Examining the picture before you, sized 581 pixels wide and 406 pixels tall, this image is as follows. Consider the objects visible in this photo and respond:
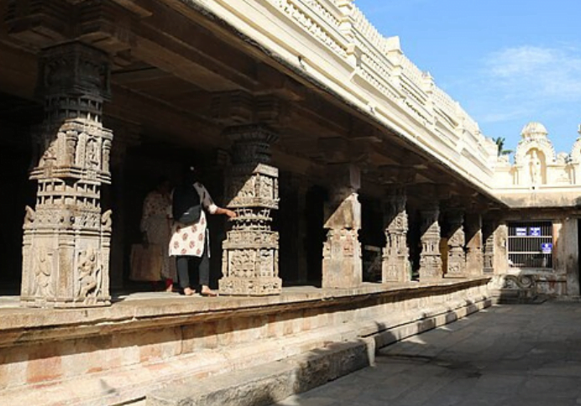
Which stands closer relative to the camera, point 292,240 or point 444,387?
point 444,387

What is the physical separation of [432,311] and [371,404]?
681 centimetres

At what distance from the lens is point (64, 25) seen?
15.4 feet

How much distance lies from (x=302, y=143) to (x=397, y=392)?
15.1 ft

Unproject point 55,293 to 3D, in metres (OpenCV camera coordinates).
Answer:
(-1.53, 0.59, 4.48)

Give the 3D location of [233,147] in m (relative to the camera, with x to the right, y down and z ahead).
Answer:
(-0.60, -0.59, 7.20)

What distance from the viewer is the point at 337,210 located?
9.21 metres

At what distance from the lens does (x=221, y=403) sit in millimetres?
5081

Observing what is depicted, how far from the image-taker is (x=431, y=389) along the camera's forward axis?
674 cm

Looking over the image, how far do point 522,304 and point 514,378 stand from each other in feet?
42.2

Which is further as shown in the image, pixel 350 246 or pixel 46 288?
pixel 350 246

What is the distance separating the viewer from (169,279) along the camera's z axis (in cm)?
796

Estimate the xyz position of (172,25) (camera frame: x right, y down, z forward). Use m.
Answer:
(-0.94, -1.41, 5.36)

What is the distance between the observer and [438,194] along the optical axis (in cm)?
1406

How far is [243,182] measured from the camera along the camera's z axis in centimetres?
705

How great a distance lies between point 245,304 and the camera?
6.06 m

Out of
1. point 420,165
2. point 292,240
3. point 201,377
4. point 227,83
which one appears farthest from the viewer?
point 292,240

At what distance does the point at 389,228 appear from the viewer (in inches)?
459

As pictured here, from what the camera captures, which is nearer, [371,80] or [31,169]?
[31,169]

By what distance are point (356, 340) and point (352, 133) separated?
2747mm

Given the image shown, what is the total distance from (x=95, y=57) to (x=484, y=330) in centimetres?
959

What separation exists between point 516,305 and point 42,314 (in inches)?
674

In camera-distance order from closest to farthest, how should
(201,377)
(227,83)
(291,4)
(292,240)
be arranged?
(201,377) < (227,83) < (291,4) < (292,240)
